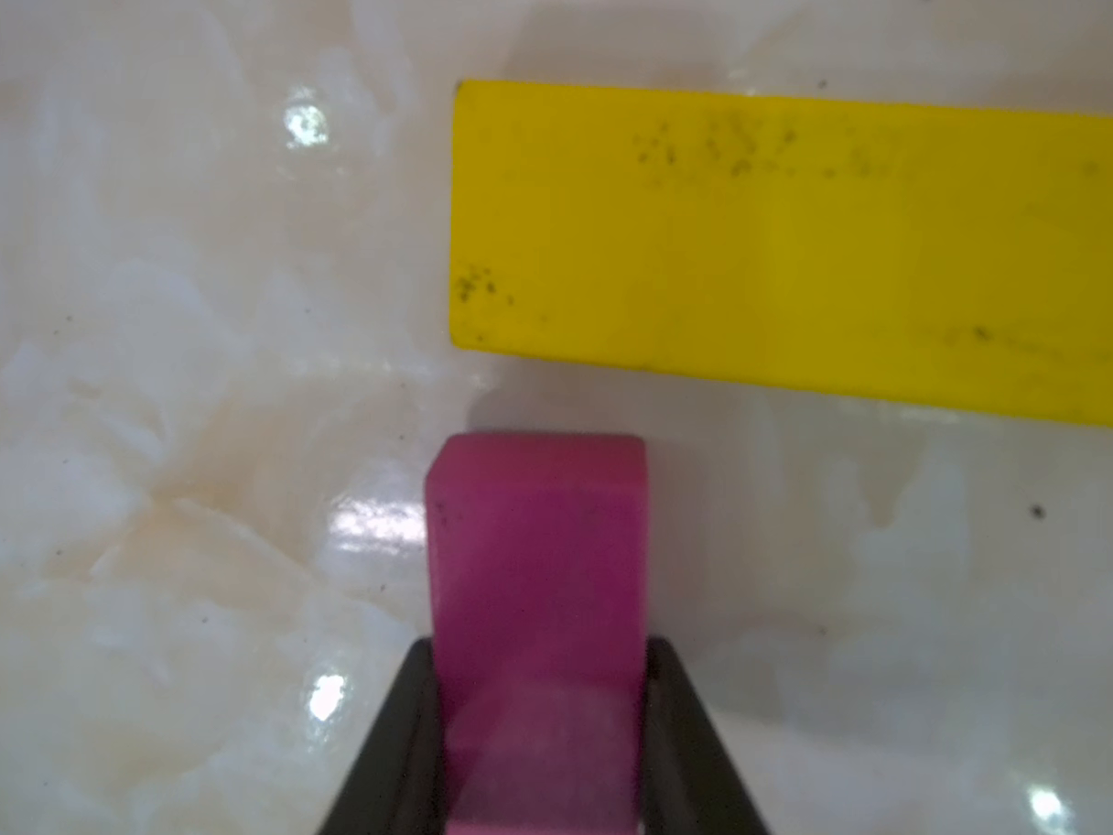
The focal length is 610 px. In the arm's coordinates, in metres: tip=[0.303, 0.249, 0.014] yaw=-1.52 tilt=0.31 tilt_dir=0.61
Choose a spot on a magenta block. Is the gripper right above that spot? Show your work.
Magenta block: pixel (536, 558)
Where the gripper would land: (566, 687)
Error right in the picture: about -0.002 m
Error up in the picture: about 0.027 m
Picture right, in the arm's axes = (cos(yaw), sin(yaw)) = (cos(-1.52), sin(-1.52)) = (0.051, -0.999)
Picture up, in the arm's axes = (-sin(yaw), cos(yaw)) = (0.999, 0.051)
Move = error right * picture right + error up * picture up = -0.002 * (0.051, -0.999) + 0.027 * (0.999, 0.051) = (0.027, 0.003) m
New position = tip + move = (0.303, 0.249) + (0.027, 0.003) = (0.330, 0.252) m
Length of the move = sqrt(0.027^2 + 0.003^2) = 0.027 m
Lined up (within 0.02 m)? 0.027 >= 0.02, so no
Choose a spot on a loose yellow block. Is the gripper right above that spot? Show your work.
Loose yellow block: pixel (919, 262)
Where the gripper would land: (566, 687)
Error right in the picture: about 0.040 m
Error up in the picture: about 0.063 m
Picture right, in the arm's axes = (cos(yaw), sin(yaw)) = (cos(-1.52), sin(-1.52)) = (0.051, -0.999)
Picture up, in the arm's axes = (-sin(yaw), cos(yaw)) = (0.999, 0.051)
Move = error right * picture right + error up * picture up = 0.040 * (0.051, -0.999) + 0.063 * (0.999, 0.051) = (0.065, -0.037) m
New position = tip + move = (0.303, 0.249) + (0.065, -0.037) = (0.368, 0.212) m
Length of the move = sqrt(0.065^2 + (-0.037)^2) = 0.075 m
Lined up (within 0.02 m)? 0.075 >= 0.02, so no
